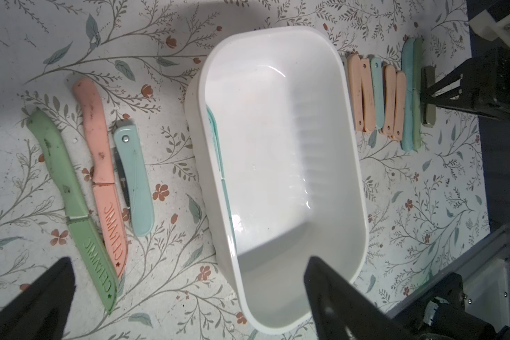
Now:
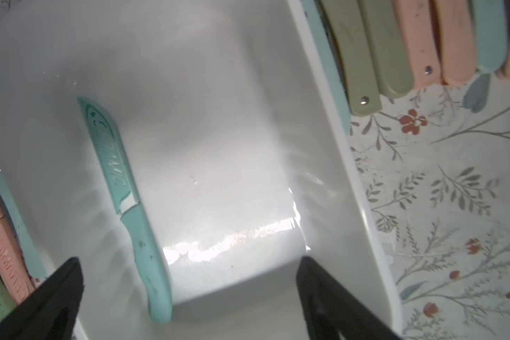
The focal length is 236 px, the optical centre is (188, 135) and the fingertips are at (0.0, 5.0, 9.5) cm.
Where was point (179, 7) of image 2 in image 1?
[262, 59]
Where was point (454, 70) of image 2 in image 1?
[368, 125]
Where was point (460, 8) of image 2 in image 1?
[371, 97]
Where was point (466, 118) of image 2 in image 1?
[369, 150]
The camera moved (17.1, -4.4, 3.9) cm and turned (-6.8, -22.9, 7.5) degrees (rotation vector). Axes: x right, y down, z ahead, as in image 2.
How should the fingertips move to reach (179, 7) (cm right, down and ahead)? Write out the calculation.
Same point in image 1: (262, 59)
Lens distortion: small
With the camera's turn undone = (262, 59) rotated by (6.8, 22.9, -7.5) degrees = (379, -17)
Parallax in x = 379 − 179 = 200 px
Pixels from centre = 379 − 188 = 191 px
Depth = (focal length × move right − pixels from centre × move ahead) / parallax = (236 × 17.1 − 191 × 3.9) / 200 = (4035.6 − 744.9) / 200 = 3290.7 / 200 = 16.5 cm
Right of the camera ≈ -0.6 cm
Down from the camera ≈ -8.4 cm
Offset = (right, down, depth) − fingertips = (-0.6, -8.4, 16.5) − (0.0, 5.0, 9.5) = (-0.6, -13.4, 7.0) cm
Would the fingertips close on that exact spot? no
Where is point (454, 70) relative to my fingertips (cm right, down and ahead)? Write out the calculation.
Same point in image 1: (368, 125)
Lens distortion: small
With the camera's turn undone = (368, 125) rotated by (6.8, 22.9, -7.5) degrees = (602, 34)
Parallax in x = 602 − 454 = 148 px
Pixels from centre = 602 − 188 = 414 px
Depth = (focal length × move right − pixels from centre × move ahead) / parallax = (236 × 17.1 − 414 × 3.9) / 148 = (4035.6 − 1614.6) / 148 = 2421 / 148 = 16.4 cm
Right of the camera ≈ 18.6 cm
Down from the camera ≈ -4.2 cm
Offset = (right, down, depth) − fingertips = (18.6, -4.2, 16.4) − (0.0, 5.0, 9.5) = (18.6, -9.2, 6.9) cm
Would the fingertips close on that exact spot? no
